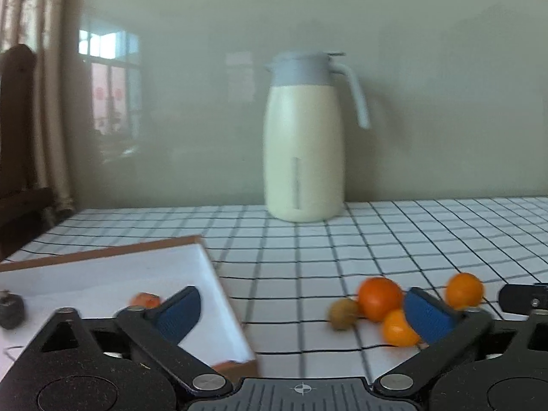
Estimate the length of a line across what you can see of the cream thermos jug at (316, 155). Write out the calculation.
Actual span ≈ 26.7 cm
Opposite edges: (316, 52), (316, 221)
Span in pixels = 221 − 52 = 169 px
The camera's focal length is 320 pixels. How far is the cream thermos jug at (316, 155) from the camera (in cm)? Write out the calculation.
Distance from the camera = focal length × actual span / span in pixels = 320 × 26.7 / 169 = 50.6 cm
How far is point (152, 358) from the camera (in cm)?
6.7
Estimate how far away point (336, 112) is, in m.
0.491
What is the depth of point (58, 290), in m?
0.277
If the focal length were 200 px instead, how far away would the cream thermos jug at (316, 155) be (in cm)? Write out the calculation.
Distance from the camera = focal length × actual span / span in pixels = 200 × 26.7 / 169 = 31.6 cm
